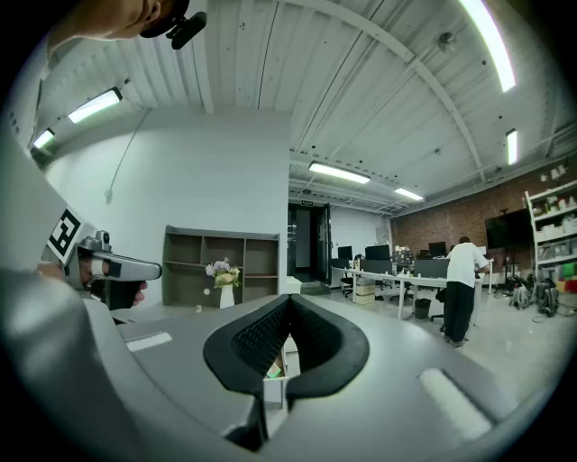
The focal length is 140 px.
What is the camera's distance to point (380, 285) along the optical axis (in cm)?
372.7

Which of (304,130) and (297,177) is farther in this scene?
(297,177)

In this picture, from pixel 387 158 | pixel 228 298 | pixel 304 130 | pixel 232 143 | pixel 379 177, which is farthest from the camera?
pixel 379 177

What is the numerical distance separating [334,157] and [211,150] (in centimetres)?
208.5

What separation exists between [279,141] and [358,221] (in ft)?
13.666

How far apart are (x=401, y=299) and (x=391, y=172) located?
8.526ft

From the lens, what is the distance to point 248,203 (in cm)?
112.0

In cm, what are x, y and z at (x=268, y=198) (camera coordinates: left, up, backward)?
(19.2, 27.3, -117.8)

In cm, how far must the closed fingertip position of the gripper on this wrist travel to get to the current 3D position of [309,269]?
414.5

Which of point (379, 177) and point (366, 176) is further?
point (379, 177)

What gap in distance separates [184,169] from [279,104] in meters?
1.351

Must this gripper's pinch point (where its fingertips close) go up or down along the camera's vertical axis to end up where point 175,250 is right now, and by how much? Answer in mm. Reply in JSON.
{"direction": "down", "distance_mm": 119}

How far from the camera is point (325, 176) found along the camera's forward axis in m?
2.923

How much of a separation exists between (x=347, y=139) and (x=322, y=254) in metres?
2.969

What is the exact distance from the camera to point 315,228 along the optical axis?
434.0 cm

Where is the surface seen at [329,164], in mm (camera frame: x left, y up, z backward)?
(-609, 987, -1935)

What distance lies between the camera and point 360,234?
175.87 inches

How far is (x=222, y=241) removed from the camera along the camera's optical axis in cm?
101.1

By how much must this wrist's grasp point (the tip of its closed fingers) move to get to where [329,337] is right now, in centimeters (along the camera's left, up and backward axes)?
(-2.7, -0.2, 4.9)

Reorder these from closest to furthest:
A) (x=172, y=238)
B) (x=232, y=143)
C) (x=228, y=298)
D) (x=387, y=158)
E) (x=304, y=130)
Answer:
(x=228, y=298), (x=172, y=238), (x=232, y=143), (x=304, y=130), (x=387, y=158)

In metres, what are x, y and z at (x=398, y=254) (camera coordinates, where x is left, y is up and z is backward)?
(-1.960, -0.453, -2.044)

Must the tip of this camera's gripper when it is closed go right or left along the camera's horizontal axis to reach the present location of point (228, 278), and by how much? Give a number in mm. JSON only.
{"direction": "left", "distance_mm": 363}

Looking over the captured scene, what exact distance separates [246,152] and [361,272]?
292.7 centimetres

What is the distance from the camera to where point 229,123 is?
122.7 centimetres

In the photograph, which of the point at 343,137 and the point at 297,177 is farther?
the point at 297,177

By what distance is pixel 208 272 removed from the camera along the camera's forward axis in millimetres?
716

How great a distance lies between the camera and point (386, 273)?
207.1 centimetres
